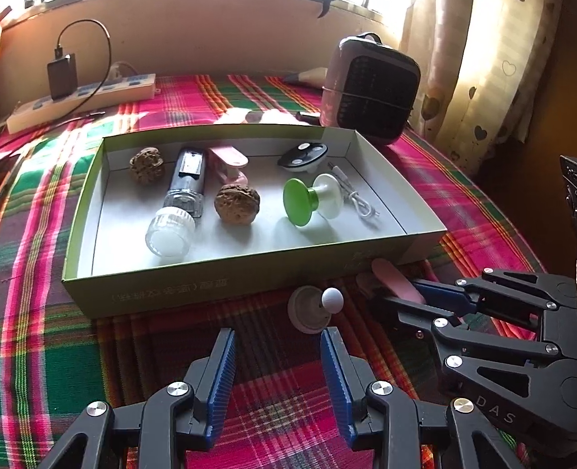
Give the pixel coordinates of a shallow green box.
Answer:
(233, 284)

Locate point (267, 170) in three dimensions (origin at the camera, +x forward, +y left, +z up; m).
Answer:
(0.241, 0.018, 0.057)

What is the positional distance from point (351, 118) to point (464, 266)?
0.678ft

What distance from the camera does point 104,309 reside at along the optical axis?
115 millimetres

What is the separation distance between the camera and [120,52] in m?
0.373

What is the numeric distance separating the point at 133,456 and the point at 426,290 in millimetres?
181

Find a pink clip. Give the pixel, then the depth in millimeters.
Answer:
[229, 165], 196 millimeters

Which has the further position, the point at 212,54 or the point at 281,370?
the point at 212,54

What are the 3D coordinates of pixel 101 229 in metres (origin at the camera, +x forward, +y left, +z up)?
(0.159, 0.126, 0.007)

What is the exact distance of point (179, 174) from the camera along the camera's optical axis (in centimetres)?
18.2

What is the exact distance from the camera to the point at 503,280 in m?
0.137

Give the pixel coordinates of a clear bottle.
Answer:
(179, 211)

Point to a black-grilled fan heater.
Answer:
(374,89)

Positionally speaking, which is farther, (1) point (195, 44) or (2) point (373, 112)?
(1) point (195, 44)

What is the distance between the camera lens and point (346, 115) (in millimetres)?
304

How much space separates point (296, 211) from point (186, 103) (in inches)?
10.61

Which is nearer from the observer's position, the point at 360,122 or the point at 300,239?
the point at 300,239

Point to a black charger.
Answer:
(62,76)

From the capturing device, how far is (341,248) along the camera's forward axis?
146 millimetres

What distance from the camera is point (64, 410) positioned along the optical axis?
81mm

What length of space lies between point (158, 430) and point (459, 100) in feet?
3.149

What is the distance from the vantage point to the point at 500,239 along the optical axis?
0.277 metres
